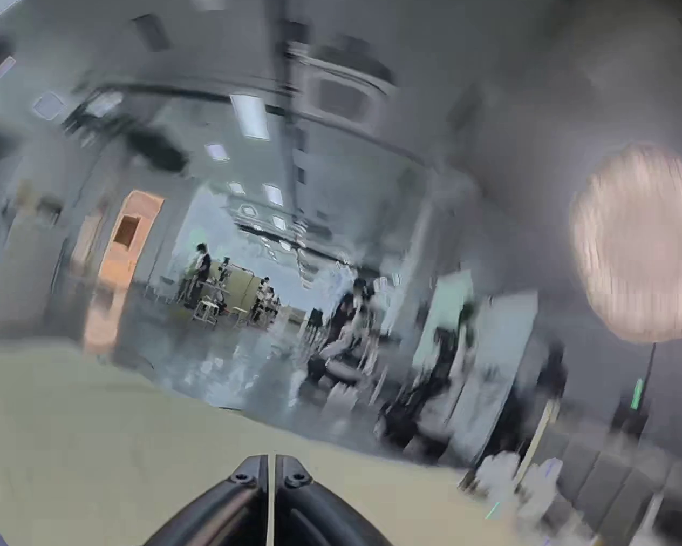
Please report the distance between the lens and the spot at <93, 264>. (in metres) Reply in plain English.

It's 5.57 meters away.

depth of the spot at <61, 130>
(in metres) Reply in plain English.

Maybe 4.24 meters.

How much distance separates the camera from the spot at <38, 324> in metres? Reply in plain English.

The depth is 1.58 meters.

Checking: how far is the spot at <38, 324> from the spot at <93, 264> in metres? Reply in plain English.

Around 5.26 meters.

Checking: how far is the spot at <61, 130> from the spot at <177, 315> in metres? Reply in plain English.

About 5.02 meters.

As seen in the photo, which lies farther from the camera: the spot at <26, 314> or the spot at <326, 101>? Reply in plain English.

The spot at <326, 101> sits farther back.

